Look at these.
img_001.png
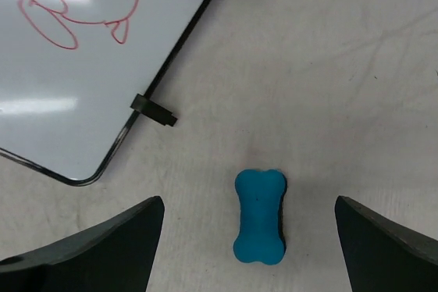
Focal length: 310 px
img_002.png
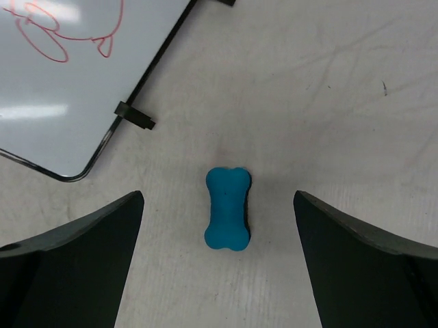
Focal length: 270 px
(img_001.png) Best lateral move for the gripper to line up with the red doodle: left.
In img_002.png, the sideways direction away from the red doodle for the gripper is right.
